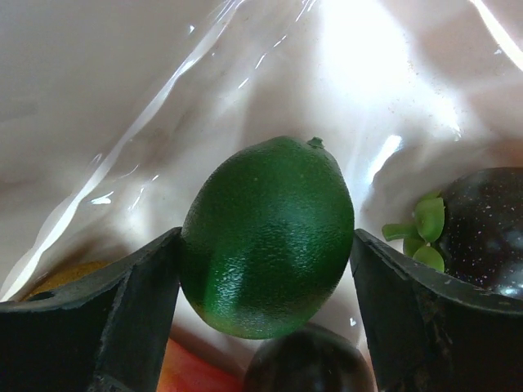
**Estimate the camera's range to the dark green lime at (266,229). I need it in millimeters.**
about 108 millimeters

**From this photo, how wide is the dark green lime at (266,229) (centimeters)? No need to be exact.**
about 7 centimeters

